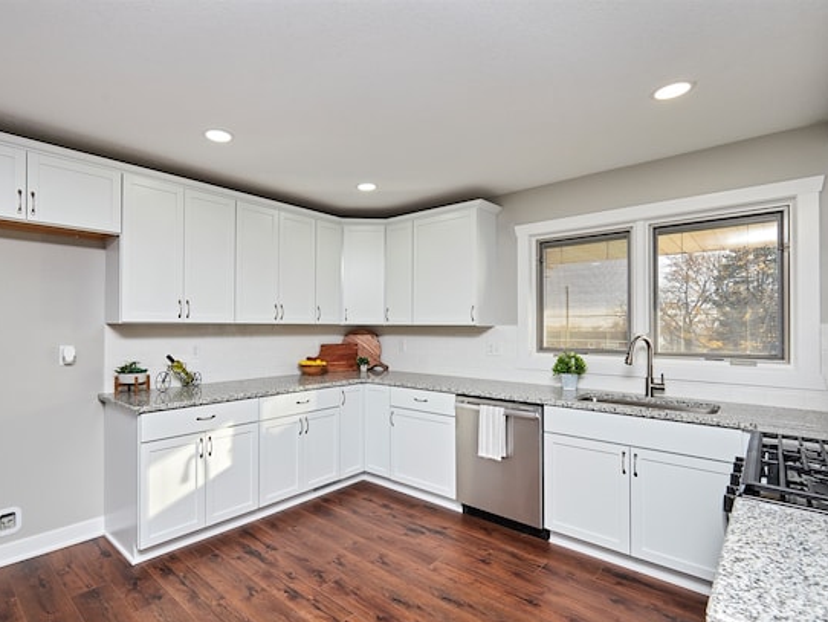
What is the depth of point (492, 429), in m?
2.973
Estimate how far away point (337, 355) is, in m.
4.371
